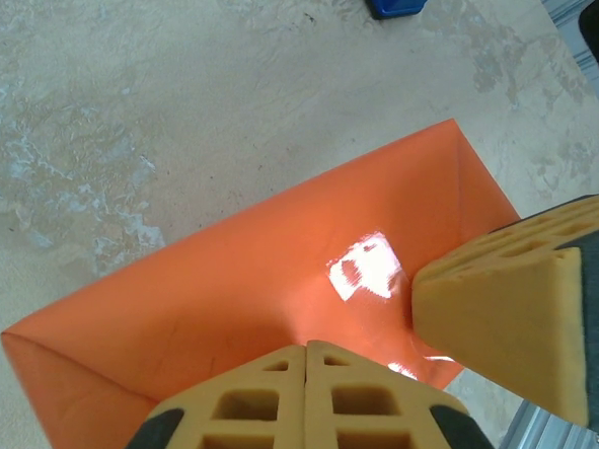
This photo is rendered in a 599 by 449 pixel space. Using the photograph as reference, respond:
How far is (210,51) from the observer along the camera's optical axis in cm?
27.0

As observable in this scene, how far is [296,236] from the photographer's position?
0.101m

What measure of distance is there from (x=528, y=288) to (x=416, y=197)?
0.047 m

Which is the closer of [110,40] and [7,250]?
[7,250]

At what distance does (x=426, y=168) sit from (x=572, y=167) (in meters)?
0.439

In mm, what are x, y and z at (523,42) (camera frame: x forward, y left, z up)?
(462, -268, 218)

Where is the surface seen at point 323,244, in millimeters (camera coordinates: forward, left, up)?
(103, -6, -5)

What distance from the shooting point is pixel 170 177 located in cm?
24.2

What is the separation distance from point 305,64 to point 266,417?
0.282 meters

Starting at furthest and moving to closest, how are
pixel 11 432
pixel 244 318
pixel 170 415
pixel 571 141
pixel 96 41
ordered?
pixel 571 141 > pixel 96 41 > pixel 11 432 > pixel 244 318 > pixel 170 415

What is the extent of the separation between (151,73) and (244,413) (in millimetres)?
233

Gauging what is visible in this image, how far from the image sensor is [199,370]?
0.085 metres

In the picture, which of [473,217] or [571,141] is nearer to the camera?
[473,217]

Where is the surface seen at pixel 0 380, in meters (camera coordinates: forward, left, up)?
(0.187, 0.142, -0.074)

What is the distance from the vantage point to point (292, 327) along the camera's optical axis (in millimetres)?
95

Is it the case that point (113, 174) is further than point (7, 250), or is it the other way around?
point (113, 174)

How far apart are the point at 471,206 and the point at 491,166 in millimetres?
296

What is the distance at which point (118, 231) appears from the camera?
22.3cm

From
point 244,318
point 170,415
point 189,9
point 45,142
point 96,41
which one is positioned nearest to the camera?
point 170,415

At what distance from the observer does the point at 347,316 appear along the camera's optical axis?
0.335ft

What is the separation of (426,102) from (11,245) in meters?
0.333

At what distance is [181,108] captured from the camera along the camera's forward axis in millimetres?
253

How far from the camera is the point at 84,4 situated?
23.6 centimetres
